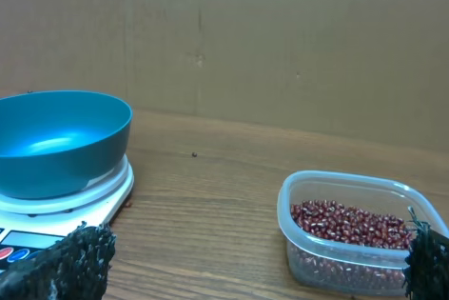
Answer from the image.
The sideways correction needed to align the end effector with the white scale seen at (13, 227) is 24.2 cm to the left.
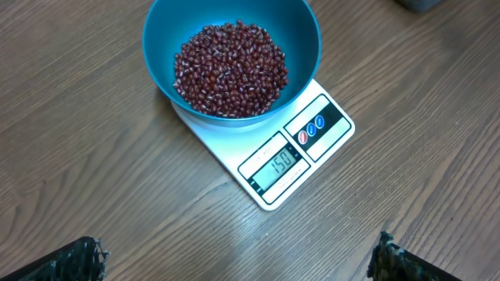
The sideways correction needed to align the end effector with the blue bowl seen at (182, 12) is 6.1 cm to the left.
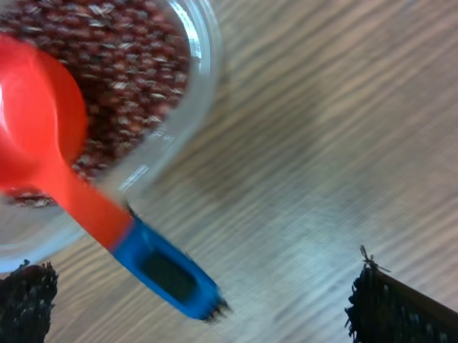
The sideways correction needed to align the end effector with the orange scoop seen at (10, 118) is 9.1 cm to the left.
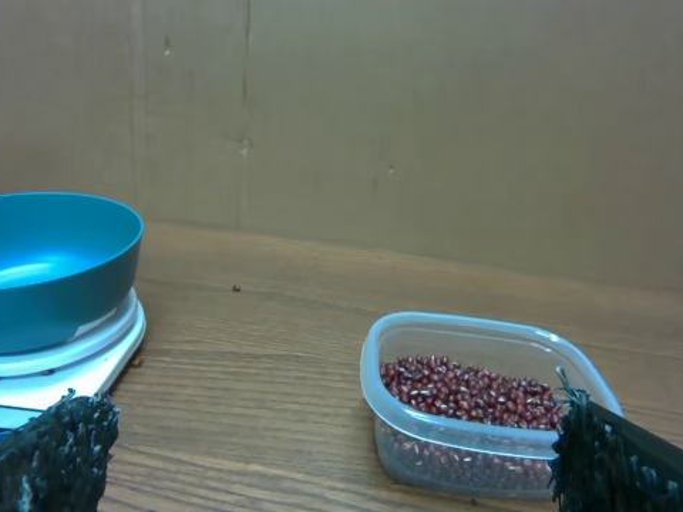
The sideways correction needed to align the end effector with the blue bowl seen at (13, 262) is 28.2 cm to the left.
